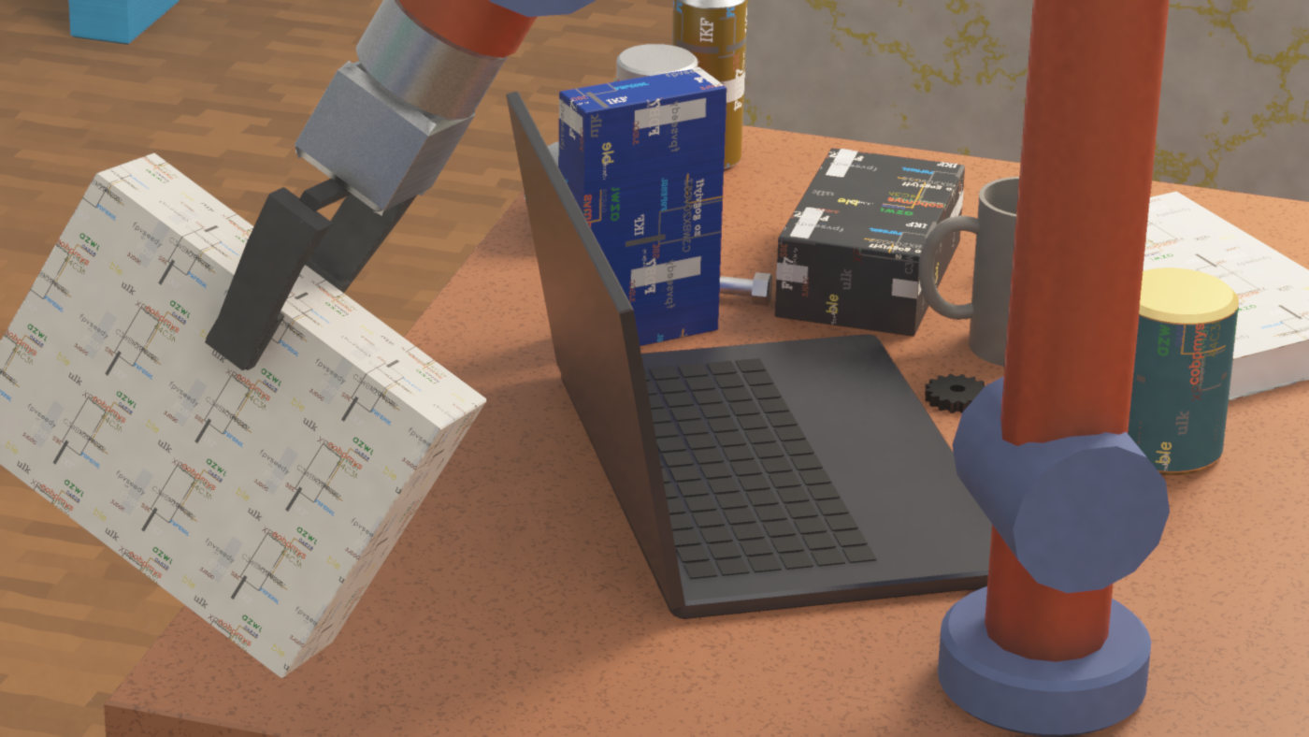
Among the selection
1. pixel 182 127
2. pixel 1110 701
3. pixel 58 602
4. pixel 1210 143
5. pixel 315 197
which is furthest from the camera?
pixel 182 127

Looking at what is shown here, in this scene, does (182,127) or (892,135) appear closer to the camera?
(892,135)

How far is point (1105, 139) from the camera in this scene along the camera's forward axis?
5.800ft

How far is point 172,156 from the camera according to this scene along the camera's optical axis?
4.455m

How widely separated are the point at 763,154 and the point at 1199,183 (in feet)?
1.469

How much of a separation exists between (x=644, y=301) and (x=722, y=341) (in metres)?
0.062

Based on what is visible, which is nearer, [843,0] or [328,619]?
[328,619]

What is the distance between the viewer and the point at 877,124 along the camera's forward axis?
2.921 metres

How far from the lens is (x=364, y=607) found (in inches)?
79.01

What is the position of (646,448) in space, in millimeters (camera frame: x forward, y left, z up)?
(1945, 4, -44)

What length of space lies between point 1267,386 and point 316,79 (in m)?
2.592

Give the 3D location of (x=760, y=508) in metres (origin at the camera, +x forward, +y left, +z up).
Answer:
(2.094, -0.063, -0.083)

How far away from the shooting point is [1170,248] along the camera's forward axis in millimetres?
2395

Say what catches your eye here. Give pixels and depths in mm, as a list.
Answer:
- box [212,439]: 1717 mm

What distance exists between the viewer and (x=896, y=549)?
6.746ft

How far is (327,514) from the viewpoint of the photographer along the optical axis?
1.706m

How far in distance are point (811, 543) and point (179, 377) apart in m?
0.480

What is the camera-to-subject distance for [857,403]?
2.220 meters
